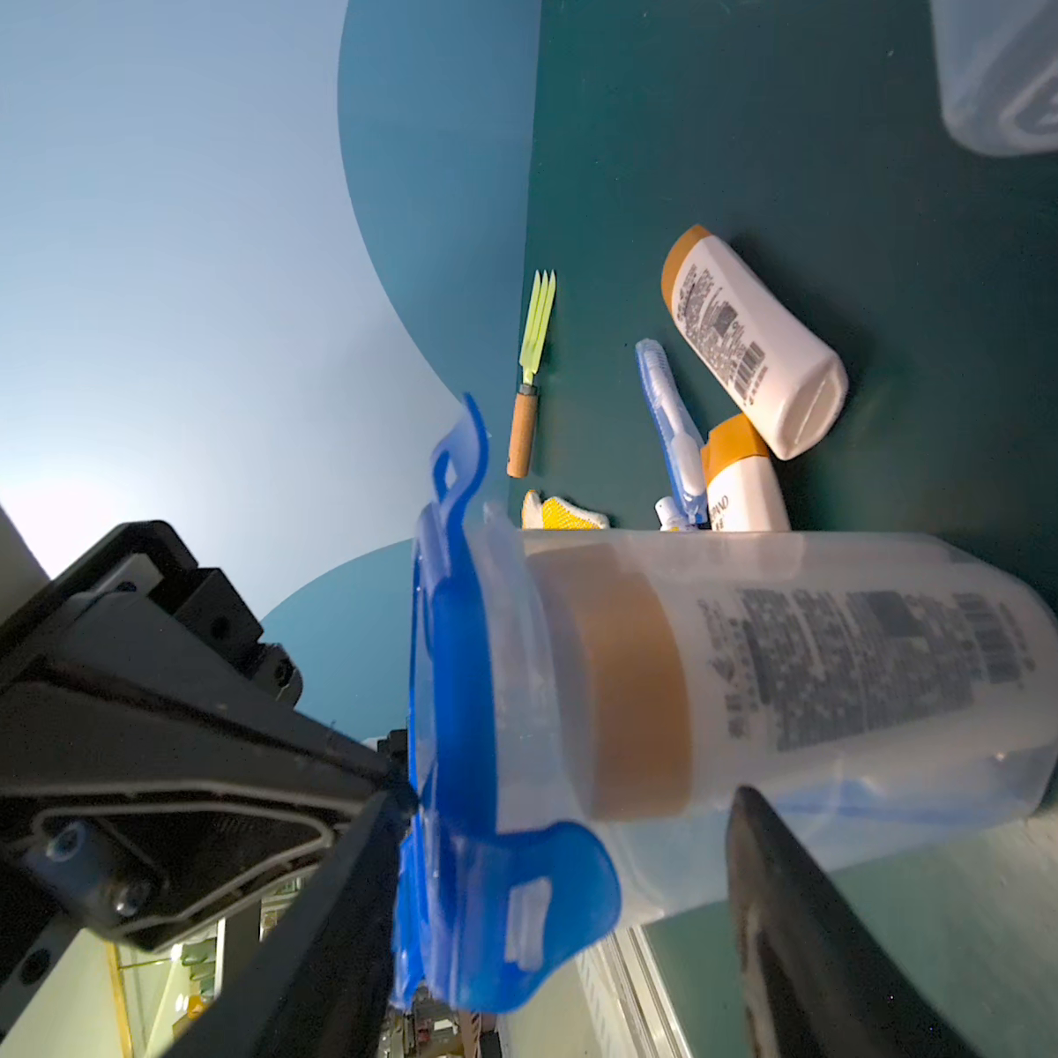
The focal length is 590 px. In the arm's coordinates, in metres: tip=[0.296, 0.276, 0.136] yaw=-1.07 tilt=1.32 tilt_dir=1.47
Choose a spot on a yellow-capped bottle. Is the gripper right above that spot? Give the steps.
Yellow-capped bottle: pixel (801, 668)
Spot straight below the gripper: (553, 833)
Gap right in the image ≈ -0.004 m
Gap up in the image ≈ 0.022 m
Image right, in the arm's axes = (cos(yaw), sin(yaw)) = (cos(-1.07), sin(-1.07)) = (0.480, -0.877)
Image up, in the arm's axes = (-sin(yaw), cos(yaw)) = (0.877, 0.480)
Move = gap right * image right + gap up * image up = -0.004 * (0.480, -0.877) + 0.022 * (0.877, 0.480) = (0.017, 0.014) m
New position = tip + move = (0.296, 0.276) + (0.017, 0.014) = (0.313, 0.290) m
Length of the move = sqrt(0.017^2 + 0.014^2) = 0.022 m
Lined up (within 0.02 m)? 0.022 >= 0.02, so no
